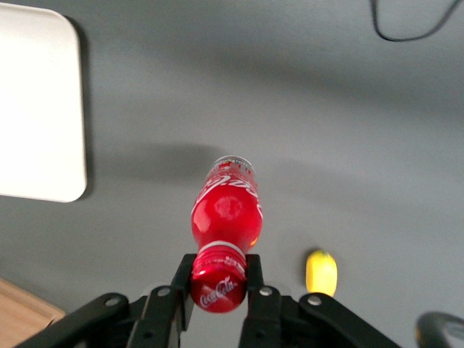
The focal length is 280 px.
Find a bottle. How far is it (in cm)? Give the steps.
Pixel: (226, 212)
Opposite edges: (192, 233), (258, 234)
Apparent size = sqrt((258 - 192)**2 + (234 - 233)**2) = 66 px
Actual size ~ 4.1 cm
Depth = focal length * actual size / apparent size = 280 * 4.1 / 66 = 17.4 cm
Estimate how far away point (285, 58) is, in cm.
37.3
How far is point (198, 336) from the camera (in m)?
0.537
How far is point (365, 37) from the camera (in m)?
0.364
